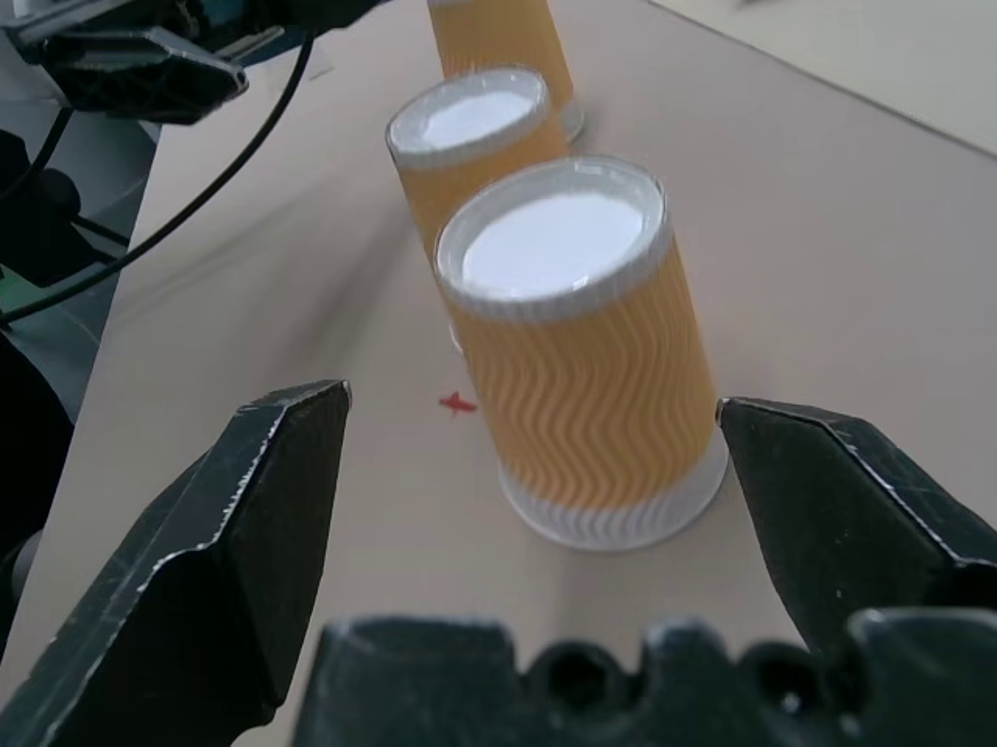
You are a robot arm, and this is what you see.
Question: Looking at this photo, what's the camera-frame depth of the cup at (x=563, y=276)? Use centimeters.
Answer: Around 12.6 centimeters

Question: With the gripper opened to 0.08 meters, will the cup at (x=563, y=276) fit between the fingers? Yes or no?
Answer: Yes

